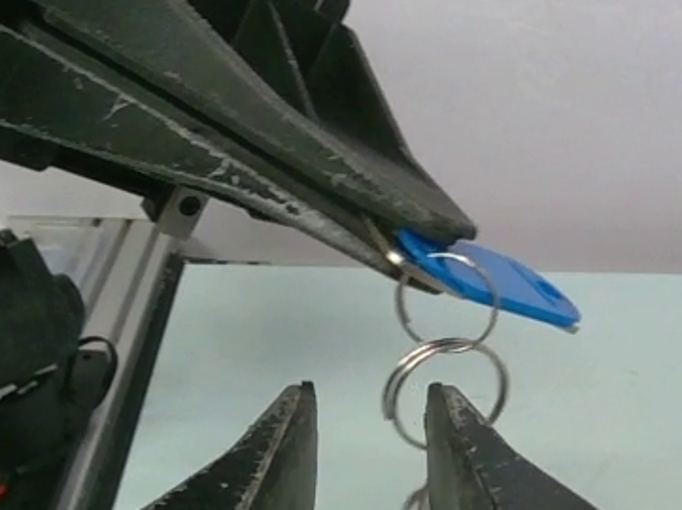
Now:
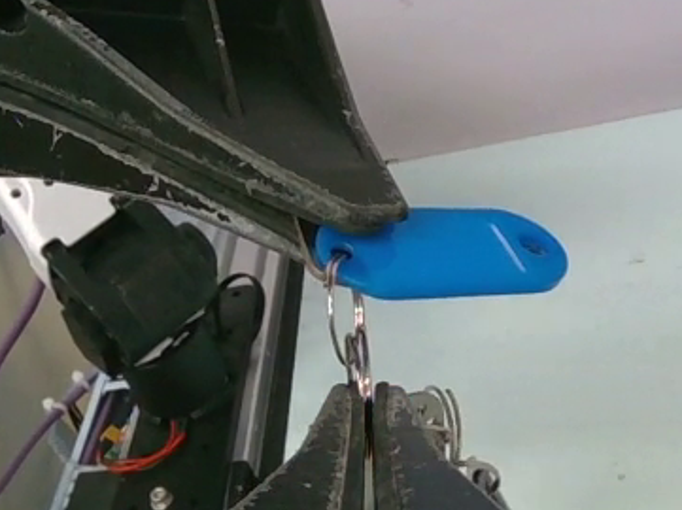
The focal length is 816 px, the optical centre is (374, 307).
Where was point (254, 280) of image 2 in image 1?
[109, 346]
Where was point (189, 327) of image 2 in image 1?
[38, 379]
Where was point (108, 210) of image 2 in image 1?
out of view
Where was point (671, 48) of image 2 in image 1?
[530, 217]
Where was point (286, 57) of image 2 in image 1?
moved
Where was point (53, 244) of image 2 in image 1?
out of view
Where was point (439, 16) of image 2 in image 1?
hidden
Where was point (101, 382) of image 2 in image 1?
out of view
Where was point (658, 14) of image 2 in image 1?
[524, 185]
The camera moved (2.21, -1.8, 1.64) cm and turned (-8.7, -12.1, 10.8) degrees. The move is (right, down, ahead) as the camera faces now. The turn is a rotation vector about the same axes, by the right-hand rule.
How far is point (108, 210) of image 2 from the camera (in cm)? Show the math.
Same point in image 1: out of view, so can't triangulate
Depth ≈ 45.5 cm
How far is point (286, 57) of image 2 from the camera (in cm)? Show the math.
Same point in image 1: it moved, so can't triangulate
Depth ≈ 17.5 cm
